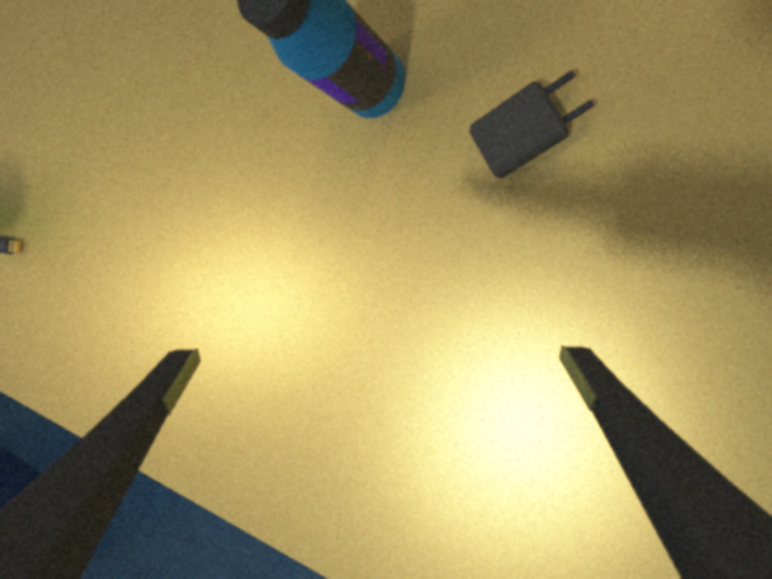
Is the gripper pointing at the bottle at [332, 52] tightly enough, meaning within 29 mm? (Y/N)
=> N
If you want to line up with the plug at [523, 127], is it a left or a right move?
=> I'm going with right.
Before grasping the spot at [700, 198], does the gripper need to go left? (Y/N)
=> N
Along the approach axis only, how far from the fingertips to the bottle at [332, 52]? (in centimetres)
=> Roughly 15 cm ahead of the tips.
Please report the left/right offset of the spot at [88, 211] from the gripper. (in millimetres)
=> Roughly 263 mm left for the spot at [88, 211].
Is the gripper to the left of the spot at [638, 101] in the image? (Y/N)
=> Y
